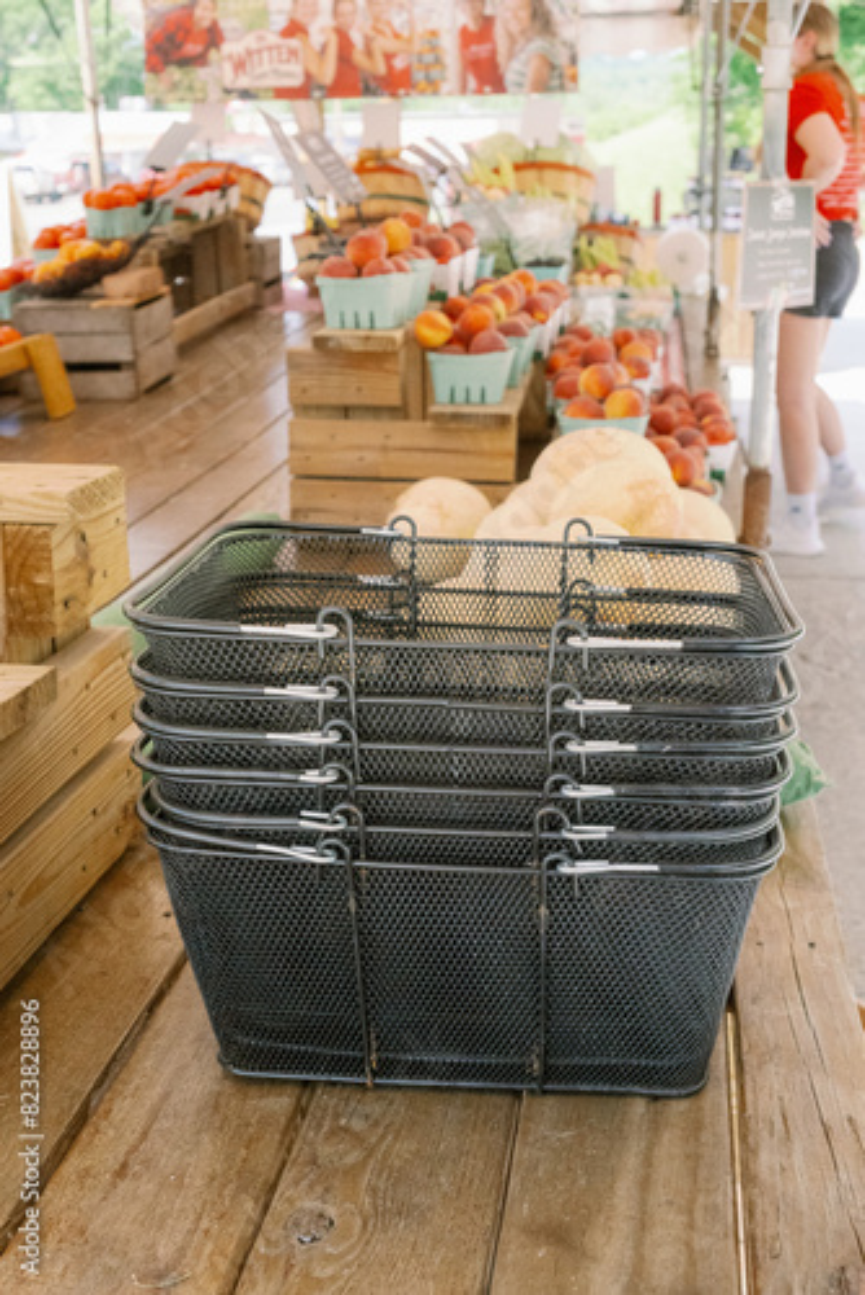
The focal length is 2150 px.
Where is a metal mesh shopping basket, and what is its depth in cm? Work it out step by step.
Pixel: (470, 617)
Opposite edges: (128, 607), (801, 628)
Apparent span = sqrt((801 - 128)**2 + (628 - 607)**2) = 673 px
Physical span ~ 44.0 cm
Distance from the camera = focal length * physical span / apparent span = 2150 * 44.0 / 673 = 140.6 cm
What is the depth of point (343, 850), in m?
1.320
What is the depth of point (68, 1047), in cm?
143.6
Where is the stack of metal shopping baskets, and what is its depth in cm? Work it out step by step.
Pixel: (464, 796)
Opposite edges: (138, 760), (775, 822)
Apparent span = sqrt((775 - 138)**2 + (822 - 760)**2) = 640 px
Physical span ~ 39.6 cm
Distance from the camera = focal length * physical span / apparent span = 2150 * 39.6 / 640 = 133.0 cm
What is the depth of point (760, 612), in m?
1.381
